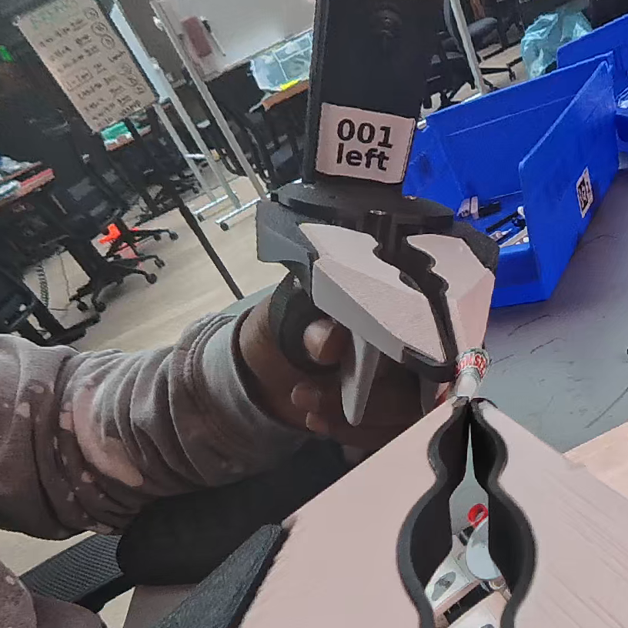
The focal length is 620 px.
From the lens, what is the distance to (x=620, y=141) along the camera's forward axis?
633 mm

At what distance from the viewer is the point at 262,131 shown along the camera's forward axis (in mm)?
3680

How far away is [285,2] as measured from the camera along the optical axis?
250.0 cm

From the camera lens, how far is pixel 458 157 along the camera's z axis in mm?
741

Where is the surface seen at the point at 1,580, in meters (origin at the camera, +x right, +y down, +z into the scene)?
(-0.168, 0.156, 0.382)

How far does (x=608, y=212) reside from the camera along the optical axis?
1.825ft

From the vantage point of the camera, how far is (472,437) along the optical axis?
12.2cm

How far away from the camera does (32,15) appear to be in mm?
2286

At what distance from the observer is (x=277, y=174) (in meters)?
3.37

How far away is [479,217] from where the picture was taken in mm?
706

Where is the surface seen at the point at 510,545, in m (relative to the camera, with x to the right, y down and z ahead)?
(0.033, 0.038, 0.092)
